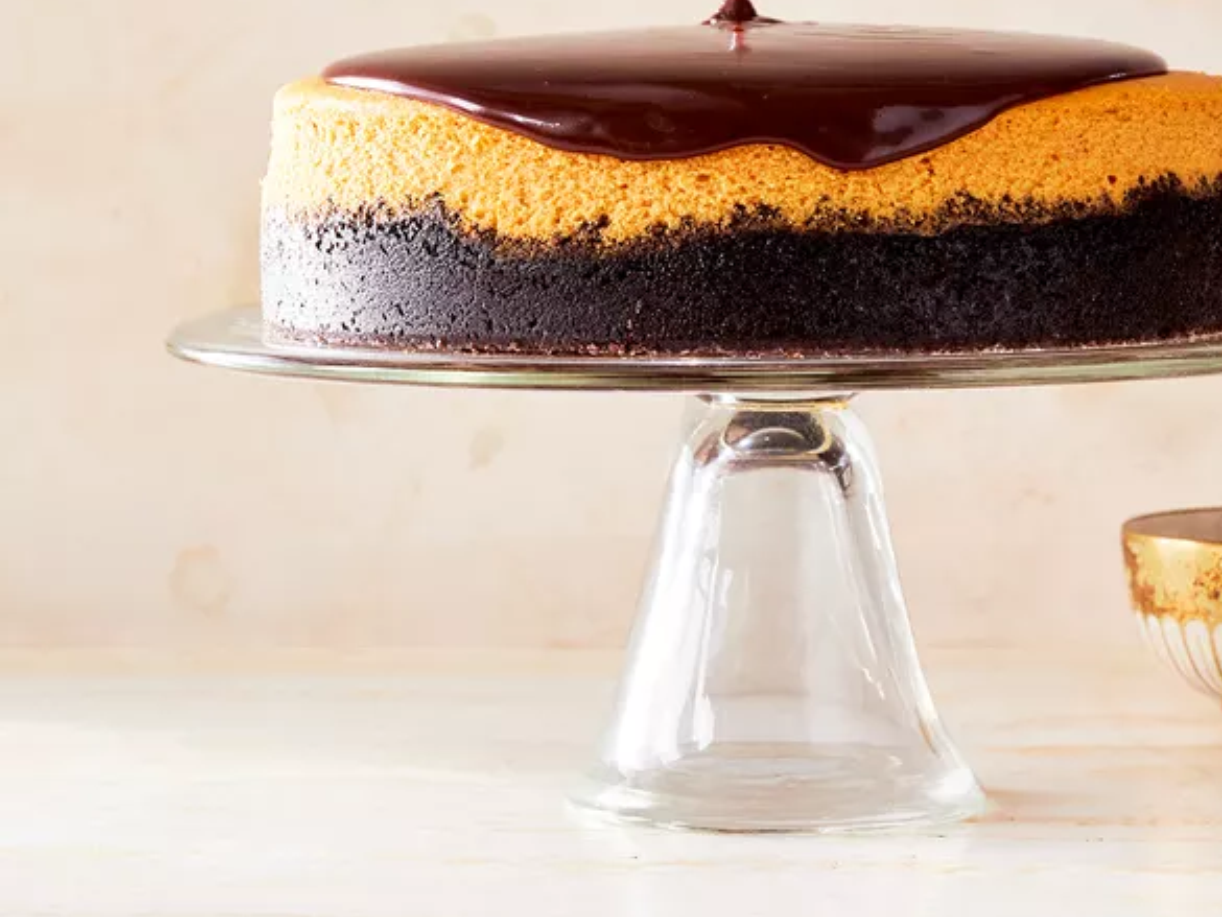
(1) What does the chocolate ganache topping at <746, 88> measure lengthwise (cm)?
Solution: 19.2
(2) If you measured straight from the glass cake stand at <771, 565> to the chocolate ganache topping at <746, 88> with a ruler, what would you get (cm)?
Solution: 16.7
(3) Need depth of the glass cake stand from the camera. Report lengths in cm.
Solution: 103.2
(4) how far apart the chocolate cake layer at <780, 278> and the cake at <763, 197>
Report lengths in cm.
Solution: 1.9
